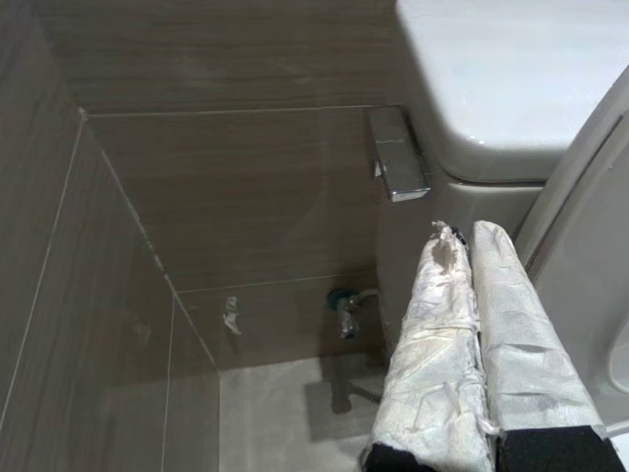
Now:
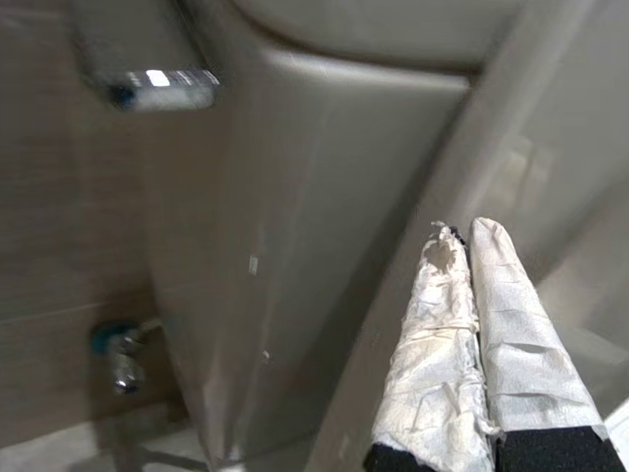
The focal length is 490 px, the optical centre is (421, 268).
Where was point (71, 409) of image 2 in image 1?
[308, 346]
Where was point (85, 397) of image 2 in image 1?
[317, 339]
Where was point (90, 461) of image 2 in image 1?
[317, 384]
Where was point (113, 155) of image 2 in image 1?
[361, 181]
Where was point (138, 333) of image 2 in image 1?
[357, 298]
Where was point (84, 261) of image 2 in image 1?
[334, 246]
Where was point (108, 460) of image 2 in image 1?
[328, 386]
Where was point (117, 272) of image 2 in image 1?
[351, 255]
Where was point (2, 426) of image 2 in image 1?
[271, 349]
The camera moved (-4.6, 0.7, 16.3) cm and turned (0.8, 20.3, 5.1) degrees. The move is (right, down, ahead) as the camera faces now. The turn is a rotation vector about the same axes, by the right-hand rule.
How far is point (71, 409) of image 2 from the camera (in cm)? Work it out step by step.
In image 1: (308, 346)
Lens distortion: too large to triangulate
Depth ≈ 64.3 cm
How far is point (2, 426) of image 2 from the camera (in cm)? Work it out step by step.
In image 1: (271, 349)
Lens distortion: too large to triangulate
Depth ≈ 60.4 cm
